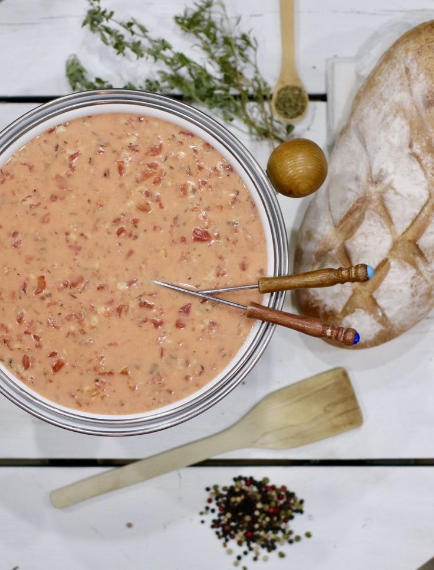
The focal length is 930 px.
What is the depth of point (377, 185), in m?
0.779
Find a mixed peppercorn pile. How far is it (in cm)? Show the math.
Position in the image: (253, 515)
Opposite edges: (206, 506), (311, 534)
Size in pixels = sqrt((311 - 206)^2 + (534 - 506)^2) = 109 px
Physical size ≈ 10.2 cm
Depth = focal length * physical size / size in pixels = 930 * 10.2 / 109 = 87.0 cm
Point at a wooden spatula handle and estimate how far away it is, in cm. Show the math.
Position in the image: (144, 469)
Opposite edges: (52, 501), (239, 439)
Size in pixels = sqrt((239 - 52)^2 + (501 - 439)^2) = 197 px
Physical size ≈ 18.3 cm
Depth = focal length * physical size / size in pixels = 930 * 18.3 / 197 = 86.4 cm
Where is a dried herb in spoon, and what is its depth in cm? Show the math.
Position in the image: (291, 101)
Opposite edges: (288, 119), (293, 85)
Size in pixels = sqrt((293 - 288)^2 + (119 - 85)^2) = 34 px
Physical size ≈ 3.1 cm
Depth = focal length * physical size / size in pixels = 930 * 3.1 / 34 = 84.8 cm
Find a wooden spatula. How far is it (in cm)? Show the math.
Position in the image: (253, 429)
Opposite edges: (52, 502), (354, 394)
Size in pixels = sqrt((354 - 52)^2 + (502 - 394)^2) = 321 px
Physical size ≈ 29.6 cm
Depth = focal length * physical size / size in pixels = 930 * 29.6 / 321 = 85.8 cm
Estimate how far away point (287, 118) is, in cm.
84.0
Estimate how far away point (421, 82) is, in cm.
76.5
